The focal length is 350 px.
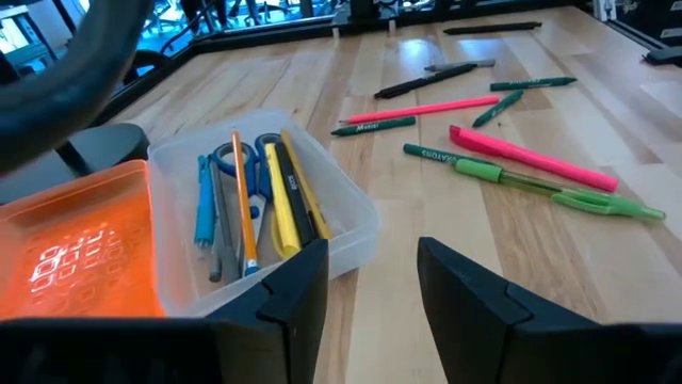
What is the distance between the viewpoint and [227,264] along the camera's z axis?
0.224m

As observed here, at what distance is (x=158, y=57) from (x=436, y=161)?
1.909 feet

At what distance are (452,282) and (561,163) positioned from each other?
0.234 meters

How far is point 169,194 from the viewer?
30.7 centimetres

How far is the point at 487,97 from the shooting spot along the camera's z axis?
36.9 centimetres

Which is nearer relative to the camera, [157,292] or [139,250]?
[157,292]

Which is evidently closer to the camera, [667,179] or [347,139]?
[667,179]

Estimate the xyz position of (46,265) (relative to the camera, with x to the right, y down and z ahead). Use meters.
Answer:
(-0.231, 0.054, 0.265)

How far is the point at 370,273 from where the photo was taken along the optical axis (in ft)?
0.719

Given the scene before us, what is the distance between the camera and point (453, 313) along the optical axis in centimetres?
7.9

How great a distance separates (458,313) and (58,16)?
4.528 meters

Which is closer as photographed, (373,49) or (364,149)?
(364,149)

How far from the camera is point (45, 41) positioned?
119.09 inches

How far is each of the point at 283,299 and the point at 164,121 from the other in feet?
1.563

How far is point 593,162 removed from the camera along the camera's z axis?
0.885ft

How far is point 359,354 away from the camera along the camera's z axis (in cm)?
18.0

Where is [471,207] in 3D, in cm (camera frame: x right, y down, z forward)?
(9.4, 0.9, 25.2)

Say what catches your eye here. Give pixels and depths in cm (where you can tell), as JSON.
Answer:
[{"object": "blue-handled scissors", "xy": [243, 158], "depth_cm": 32.0}, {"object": "small clear plastic supply box", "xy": [341, 229]}]
